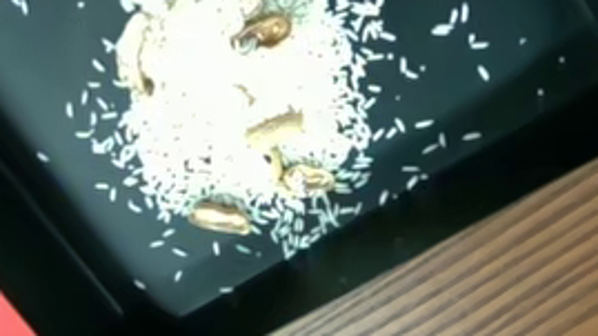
The spot at pixel (403, 47) appears at a camera distance of 28.1 centimetres.
The straight-line distance between the spot at pixel (281, 5) and the spot at pixel (78, 16) is 8.7 centimetres.
As the crow flies, the spot at pixel (310, 72) to the spot at pixel (163, 179) is 8.4 centimetres.
The z-distance from the camera to the spot at pixel (310, 72) is 28.8 centimetres.
From the lens, the spot at pixel (281, 5) is about 27.9 centimetres away.
